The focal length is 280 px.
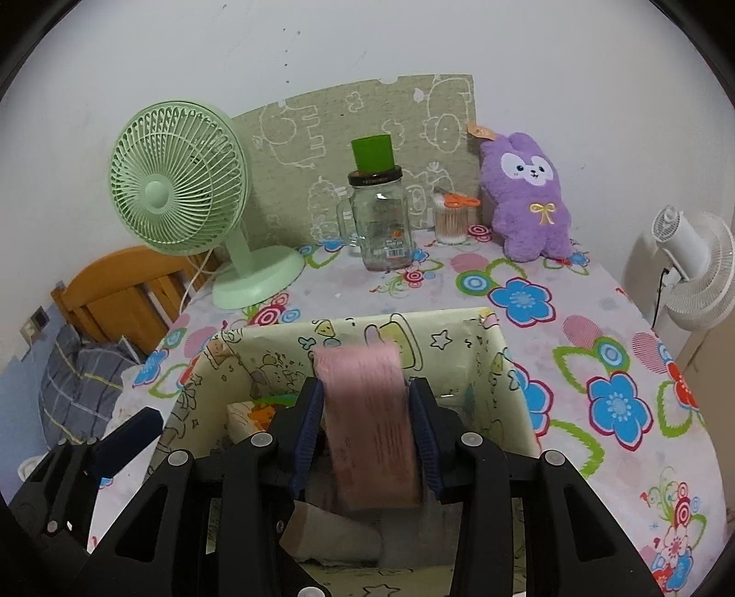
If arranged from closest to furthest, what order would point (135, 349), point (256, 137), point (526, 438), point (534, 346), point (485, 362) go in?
point (526, 438) < point (485, 362) < point (534, 346) < point (256, 137) < point (135, 349)

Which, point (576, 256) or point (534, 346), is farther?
point (576, 256)

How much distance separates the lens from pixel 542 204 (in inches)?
12.82

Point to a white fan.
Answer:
(689, 266)

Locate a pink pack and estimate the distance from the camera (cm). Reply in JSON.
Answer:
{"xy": [367, 413], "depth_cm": 11.8}

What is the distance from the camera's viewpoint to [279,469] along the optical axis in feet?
0.230

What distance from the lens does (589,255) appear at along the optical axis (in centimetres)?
35.1

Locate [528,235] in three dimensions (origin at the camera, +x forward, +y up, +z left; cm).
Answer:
(34.0, 11.1, -23.1)

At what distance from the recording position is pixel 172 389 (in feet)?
0.957

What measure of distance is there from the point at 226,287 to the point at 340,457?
0.400 m

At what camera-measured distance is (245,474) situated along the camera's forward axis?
0.202 ft

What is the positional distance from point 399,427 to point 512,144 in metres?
0.466

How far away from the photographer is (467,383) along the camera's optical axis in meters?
0.190

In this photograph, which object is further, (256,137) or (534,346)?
(256,137)

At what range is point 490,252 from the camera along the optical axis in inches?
15.60

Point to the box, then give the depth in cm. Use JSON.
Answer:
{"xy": [500, 367], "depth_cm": 13.2}

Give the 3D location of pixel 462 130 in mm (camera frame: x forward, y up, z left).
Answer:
(383, 311, -163)

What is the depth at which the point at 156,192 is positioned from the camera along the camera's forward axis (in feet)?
0.781

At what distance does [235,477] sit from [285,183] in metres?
0.505

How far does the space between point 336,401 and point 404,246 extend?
294mm
